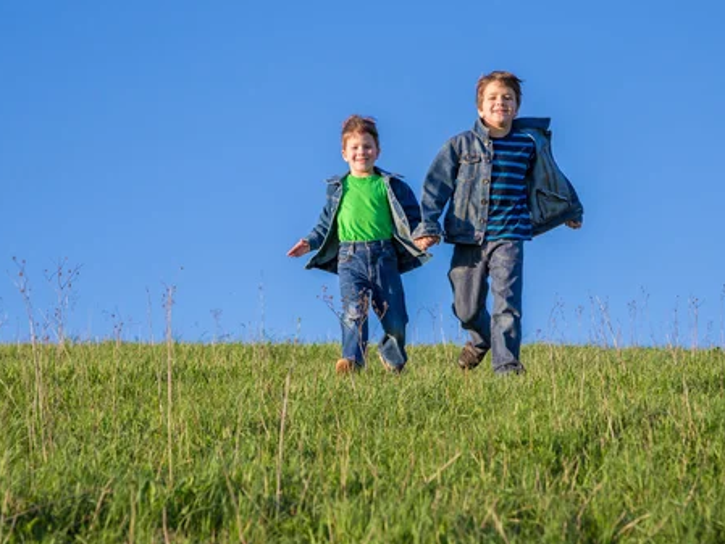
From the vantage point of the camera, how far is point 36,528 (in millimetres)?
3420

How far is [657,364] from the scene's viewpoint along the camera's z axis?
25.8ft

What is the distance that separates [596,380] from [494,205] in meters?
2.07

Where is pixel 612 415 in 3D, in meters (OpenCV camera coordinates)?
(1.26, 0.72, 4.77)

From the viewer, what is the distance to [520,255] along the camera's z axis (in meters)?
7.70

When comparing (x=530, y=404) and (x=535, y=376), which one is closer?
(x=530, y=404)

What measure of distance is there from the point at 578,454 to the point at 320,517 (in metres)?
1.40

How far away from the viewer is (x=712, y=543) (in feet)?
10.9

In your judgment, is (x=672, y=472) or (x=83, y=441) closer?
(x=672, y=472)

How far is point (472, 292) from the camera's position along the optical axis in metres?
7.95

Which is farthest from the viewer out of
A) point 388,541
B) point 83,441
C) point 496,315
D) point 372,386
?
point 496,315

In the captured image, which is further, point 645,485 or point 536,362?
point 536,362

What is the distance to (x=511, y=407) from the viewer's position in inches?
206

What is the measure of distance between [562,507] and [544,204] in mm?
4890

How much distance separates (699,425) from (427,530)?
2056 millimetres

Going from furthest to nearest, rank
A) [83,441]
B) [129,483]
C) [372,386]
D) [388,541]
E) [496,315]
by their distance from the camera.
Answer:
[496,315]
[372,386]
[83,441]
[129,483]
[388,541]

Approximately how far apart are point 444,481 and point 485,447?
0.64m

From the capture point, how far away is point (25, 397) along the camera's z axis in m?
6.22

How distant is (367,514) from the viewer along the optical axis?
3411mm

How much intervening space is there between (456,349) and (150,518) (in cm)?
766

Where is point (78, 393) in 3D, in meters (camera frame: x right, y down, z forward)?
(-1.86, 0.79, 6.29)

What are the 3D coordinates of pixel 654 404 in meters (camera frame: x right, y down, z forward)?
(1.58, 0.71, 5.12)

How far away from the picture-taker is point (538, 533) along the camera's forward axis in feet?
10.8
